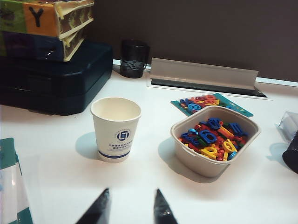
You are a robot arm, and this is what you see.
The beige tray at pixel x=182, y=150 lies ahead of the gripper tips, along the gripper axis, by 19.6 cm.
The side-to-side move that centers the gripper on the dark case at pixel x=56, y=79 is 17.0 cm to the left.
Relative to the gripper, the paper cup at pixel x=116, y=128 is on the left.
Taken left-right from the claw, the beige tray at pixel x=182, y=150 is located 5.4 cm to the right.
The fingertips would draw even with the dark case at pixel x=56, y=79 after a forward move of 30.1 cm.
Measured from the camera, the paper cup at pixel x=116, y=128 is 29.3 cm away.
